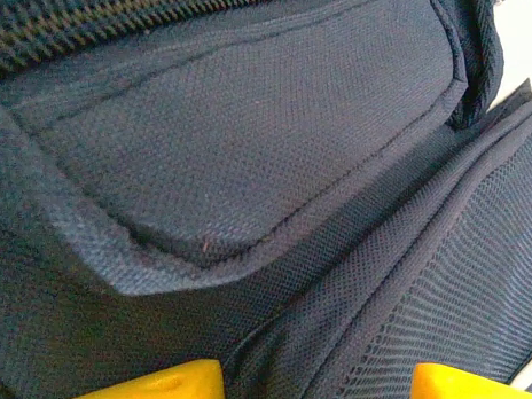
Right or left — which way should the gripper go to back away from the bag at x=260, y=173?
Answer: right
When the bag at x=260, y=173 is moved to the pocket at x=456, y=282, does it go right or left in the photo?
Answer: right
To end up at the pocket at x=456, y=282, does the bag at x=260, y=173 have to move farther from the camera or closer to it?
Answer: farther
